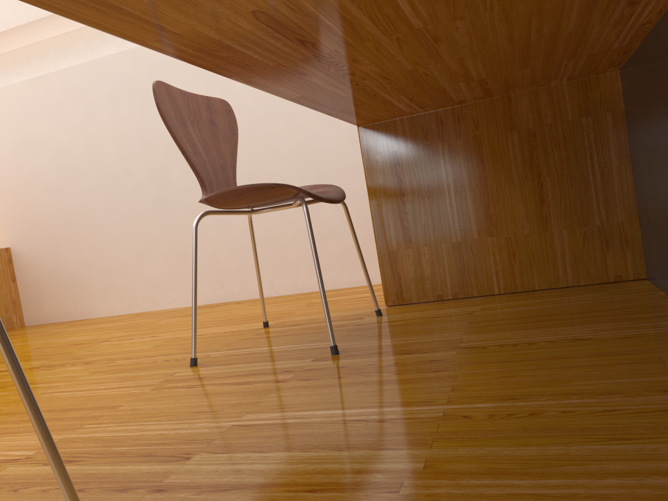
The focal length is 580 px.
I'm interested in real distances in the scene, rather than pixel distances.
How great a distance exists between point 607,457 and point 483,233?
110cm

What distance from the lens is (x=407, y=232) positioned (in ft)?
5.70

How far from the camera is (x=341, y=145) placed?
237cm

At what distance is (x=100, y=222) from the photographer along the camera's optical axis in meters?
2.79

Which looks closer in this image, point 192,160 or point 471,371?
point 471,371

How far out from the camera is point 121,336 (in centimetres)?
207

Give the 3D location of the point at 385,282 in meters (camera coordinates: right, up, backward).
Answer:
(0.16, -0.10, -1.77)

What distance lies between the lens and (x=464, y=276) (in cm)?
170

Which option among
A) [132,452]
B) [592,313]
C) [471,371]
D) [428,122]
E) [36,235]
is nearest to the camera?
[132,452]

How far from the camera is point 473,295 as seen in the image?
1.69 meters

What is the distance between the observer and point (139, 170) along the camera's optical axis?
8.82ft

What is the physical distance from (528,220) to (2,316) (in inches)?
101

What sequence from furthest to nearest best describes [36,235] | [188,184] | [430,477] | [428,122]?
[36,235], [188,184], [428,122], [430,477]

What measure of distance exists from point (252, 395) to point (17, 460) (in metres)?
0.38

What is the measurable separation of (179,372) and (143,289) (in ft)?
4.98

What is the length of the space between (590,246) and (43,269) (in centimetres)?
256

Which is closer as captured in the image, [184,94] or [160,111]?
[160,111]

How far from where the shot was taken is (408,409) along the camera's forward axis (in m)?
0.85

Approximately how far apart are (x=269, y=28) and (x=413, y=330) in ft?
2.71

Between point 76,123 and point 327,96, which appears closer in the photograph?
point 327,96

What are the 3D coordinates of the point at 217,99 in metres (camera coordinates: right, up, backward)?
(-0.33, 0.43, -1.65)

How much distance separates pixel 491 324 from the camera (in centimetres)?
131

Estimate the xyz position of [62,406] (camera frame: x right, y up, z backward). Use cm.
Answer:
(-56, -32, -119)
